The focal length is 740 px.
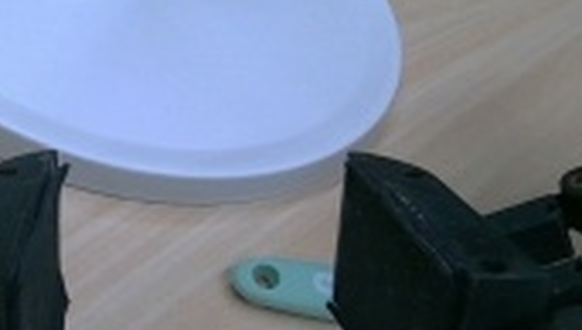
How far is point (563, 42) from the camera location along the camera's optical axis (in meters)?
0.380

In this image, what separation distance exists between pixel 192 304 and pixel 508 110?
178 mm

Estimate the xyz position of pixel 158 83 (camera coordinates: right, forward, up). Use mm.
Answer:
(-43, 236, 26)

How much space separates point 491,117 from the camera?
31.4cm

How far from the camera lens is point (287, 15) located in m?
0.290

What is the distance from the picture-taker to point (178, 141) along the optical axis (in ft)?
0.729

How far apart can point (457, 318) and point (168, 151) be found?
0.147 meters

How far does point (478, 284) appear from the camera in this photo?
0.261 ft

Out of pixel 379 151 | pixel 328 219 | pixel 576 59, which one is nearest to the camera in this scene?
pixel 328 219

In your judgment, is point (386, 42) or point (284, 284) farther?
point (386, 42)

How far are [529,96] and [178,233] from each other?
0.185m

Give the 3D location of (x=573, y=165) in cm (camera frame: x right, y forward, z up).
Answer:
(10.8, 31.4, -0.1)

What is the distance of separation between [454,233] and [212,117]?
155 mm

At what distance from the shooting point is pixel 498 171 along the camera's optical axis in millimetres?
292

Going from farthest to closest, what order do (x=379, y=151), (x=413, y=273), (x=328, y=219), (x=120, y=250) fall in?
(x=379, y=151), (x=328, y=219), (x=120, y=250), (x=413, y=273)

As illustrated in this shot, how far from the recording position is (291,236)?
22.9 centimetres

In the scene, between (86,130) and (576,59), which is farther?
(576,59)

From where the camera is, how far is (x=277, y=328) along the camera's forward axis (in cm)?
20.4

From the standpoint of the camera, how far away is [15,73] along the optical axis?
0.214 m

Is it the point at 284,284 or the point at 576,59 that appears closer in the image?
the point at 284,284

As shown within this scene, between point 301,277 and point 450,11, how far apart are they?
0.193 m

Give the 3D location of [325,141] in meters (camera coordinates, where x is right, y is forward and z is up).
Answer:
(0.010, 0.248, 0.007)
